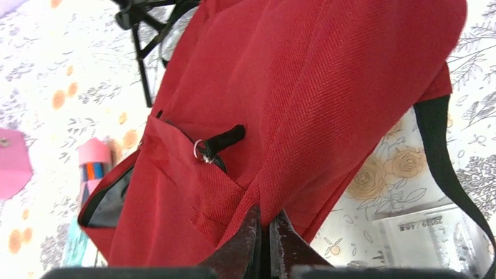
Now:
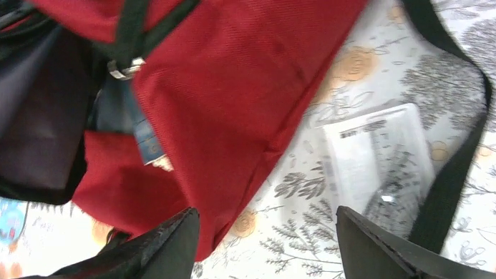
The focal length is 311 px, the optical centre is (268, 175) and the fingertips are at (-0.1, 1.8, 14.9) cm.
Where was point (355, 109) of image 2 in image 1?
[411, 204]
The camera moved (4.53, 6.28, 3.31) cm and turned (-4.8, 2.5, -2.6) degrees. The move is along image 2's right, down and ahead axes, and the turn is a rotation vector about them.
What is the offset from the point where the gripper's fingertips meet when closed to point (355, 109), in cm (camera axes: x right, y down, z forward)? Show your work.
Match in image 1: (411, 204)
Lens distortion: small
Corrected for the turn = (411, 204) rotated by (4.8, -2.5, 2.6) degrees = (393, 184)
Shift in y = 184 - 109 = 75 px
Pixels from centre = 184 - 175 = 9 px
Depth = (focal length × move down - pixels from centre × move ahead) / shift = (311 × 6.28 - 9 × 3.31) / 75 = (1953.08 - 29.79) / 75 = 1923.29 / 75 = 25.6 cm
Right of the camera = (x - centre x) × depth / focal length = (355 - 268) × 25.6 / 311 = 7.2 cm
Down from the camera = (y - centre y) × depth / focal length = (109 - 175) × 25.6 / 311 = -5.4 cm
From the fingertips = (right, down, depth) - fingertips = (7.2, -5.4, 25.6) - (-0.1, 1.8, 14.9) = (7.3, -7.2, 10.7) cm
If I closed now, would that point be between the fingertips? no
